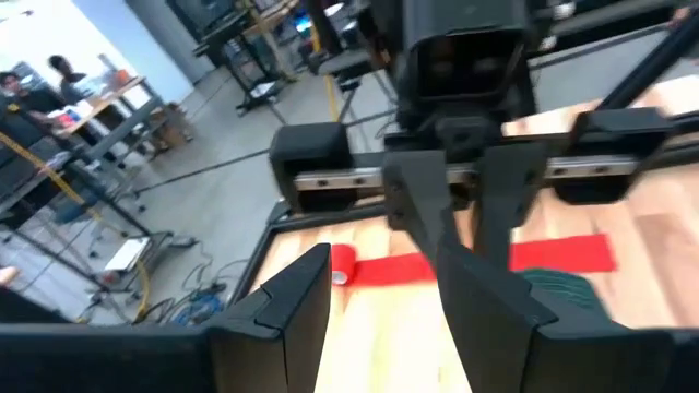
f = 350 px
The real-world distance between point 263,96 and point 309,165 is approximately 14.3ft.
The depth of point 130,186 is 13.5ft.
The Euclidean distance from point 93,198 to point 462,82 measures 10.3ft.
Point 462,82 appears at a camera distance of 0.5ft.
